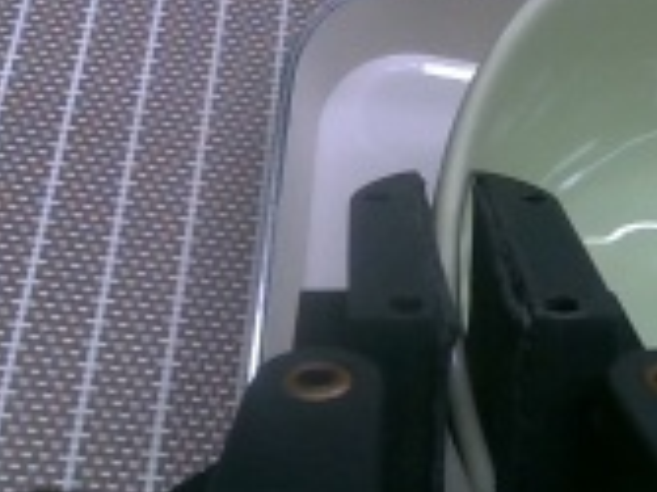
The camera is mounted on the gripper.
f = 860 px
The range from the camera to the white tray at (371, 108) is 17.1 cm.
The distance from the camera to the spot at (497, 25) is 17.2 cm.
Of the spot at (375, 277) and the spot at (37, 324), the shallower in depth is the spot at (375, 277).
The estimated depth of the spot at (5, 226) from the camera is 15.3 cm.
